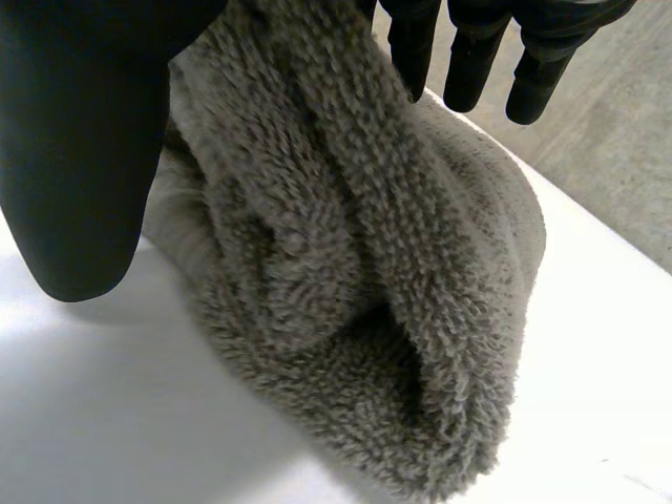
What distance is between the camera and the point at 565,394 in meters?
0.23

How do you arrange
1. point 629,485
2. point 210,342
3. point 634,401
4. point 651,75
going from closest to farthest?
point 210,342
point 629,485
point 634,401
point 651,75

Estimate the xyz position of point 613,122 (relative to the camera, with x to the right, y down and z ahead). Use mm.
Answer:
(389, -175, 566)

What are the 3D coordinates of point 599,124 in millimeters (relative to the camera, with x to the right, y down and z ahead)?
(376, -175, 577)

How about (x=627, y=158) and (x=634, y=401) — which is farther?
(x=627, y=158)

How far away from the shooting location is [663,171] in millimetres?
539

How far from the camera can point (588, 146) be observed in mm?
589

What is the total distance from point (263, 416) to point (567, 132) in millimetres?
627

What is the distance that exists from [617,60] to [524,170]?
0.18 meters

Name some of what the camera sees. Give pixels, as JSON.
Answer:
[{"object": "towel", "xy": [356, 273]}]

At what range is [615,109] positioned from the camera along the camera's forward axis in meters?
0.56

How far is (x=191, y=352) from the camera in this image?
0.539ft

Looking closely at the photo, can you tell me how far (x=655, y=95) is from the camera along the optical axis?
0.54m

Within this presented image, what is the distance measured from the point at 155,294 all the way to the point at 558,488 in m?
0.20

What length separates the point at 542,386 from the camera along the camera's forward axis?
8.76 inches

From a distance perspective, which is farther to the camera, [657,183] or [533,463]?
[657,183]

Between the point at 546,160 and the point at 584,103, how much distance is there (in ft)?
0.29

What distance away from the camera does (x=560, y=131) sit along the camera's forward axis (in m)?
0.61
